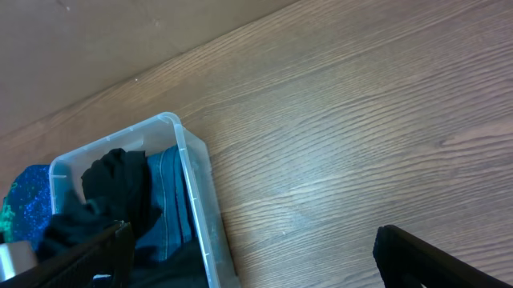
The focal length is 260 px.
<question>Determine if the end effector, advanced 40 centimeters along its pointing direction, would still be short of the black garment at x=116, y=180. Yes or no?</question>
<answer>no</answer>
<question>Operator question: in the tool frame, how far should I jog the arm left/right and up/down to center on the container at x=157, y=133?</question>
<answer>left: 17.5 centimeters, then down: 10.6 centimeters</answer>
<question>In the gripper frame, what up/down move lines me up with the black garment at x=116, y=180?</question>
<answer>down: 17.6 centimeters</answer>
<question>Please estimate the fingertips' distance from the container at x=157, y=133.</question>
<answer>41.1 centimeters</answer>
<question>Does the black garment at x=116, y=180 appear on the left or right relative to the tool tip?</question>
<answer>left</answer>
